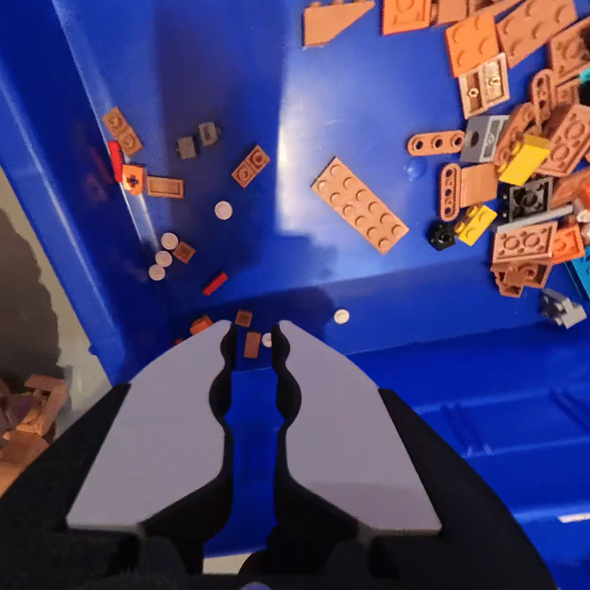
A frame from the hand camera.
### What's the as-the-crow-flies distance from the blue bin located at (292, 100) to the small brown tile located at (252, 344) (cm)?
11.3 cm.

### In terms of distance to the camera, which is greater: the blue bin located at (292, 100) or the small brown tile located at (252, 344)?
The small brown tile.

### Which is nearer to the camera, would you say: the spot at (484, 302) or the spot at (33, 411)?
The spot at (33, 411).

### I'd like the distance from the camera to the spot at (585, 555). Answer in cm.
44.5 cm.

